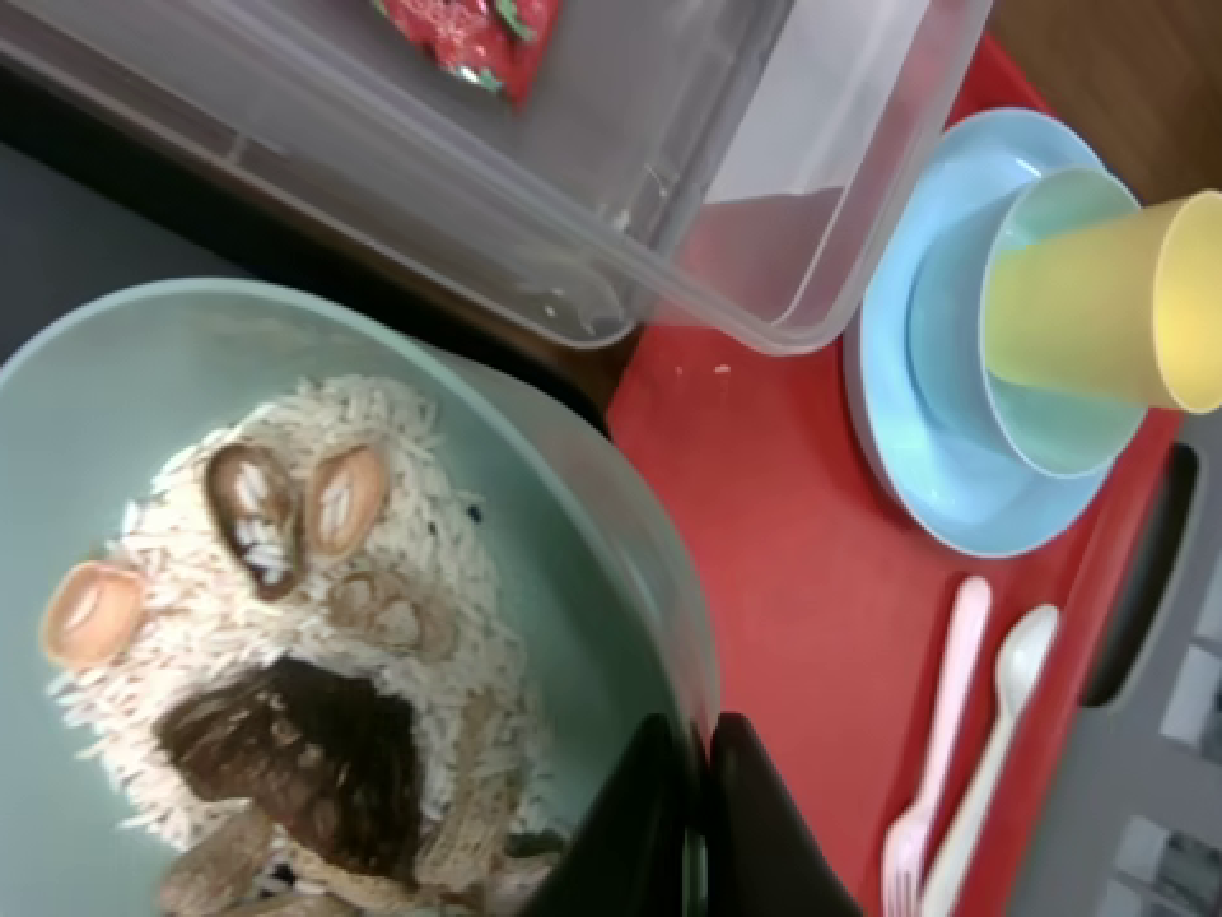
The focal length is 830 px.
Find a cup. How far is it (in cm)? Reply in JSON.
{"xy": [1121, 322], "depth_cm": 27.9}
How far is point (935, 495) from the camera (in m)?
0.349
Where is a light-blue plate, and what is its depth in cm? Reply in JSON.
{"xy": [986, 505], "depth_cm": 36.7}
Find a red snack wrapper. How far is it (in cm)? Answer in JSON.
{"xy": [482, 36], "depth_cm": 22.2}
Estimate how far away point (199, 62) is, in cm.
20.1
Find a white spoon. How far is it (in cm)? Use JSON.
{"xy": [1024, 648], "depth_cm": 38.8}
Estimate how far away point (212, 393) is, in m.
0.125
